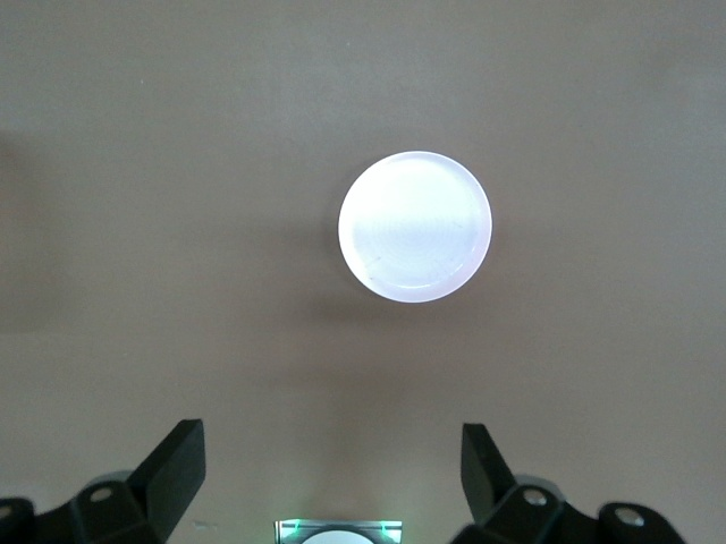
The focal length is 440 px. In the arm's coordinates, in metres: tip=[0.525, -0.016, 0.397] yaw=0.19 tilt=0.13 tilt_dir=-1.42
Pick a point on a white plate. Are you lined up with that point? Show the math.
White plate: pixel (414, 226)
Going straight down, the gripper lands at: (355, 244)
Offset right in the picture ≈ 0.074 m
Offset up in the picture ≈ 0.021 m
Picture right, in the arm's axes = (cos(yaw), sin(yaw)) = (cos(0.19), sin(0.19)) = (0.982, 0.189)
Picture up, in the arm's axes = (-sin(yaw), cos(yaw)) = (-0.189, 0.982)
Move = offset right · picture right + offset up · picture up = 0.074 · (0.982, 0.189) + 0.021 · (-0.189, 0.982) = (0.069, 0.035) m
Target = tip + move = (0.525, -0.016) + (0.069, 0.035) = (0.594, 0.019) m
Length of the move = √(0.069² + 0.035²) = 0.077 m
Lined up (within 0.02 m)? 0.077 ≥ 0.02, so no
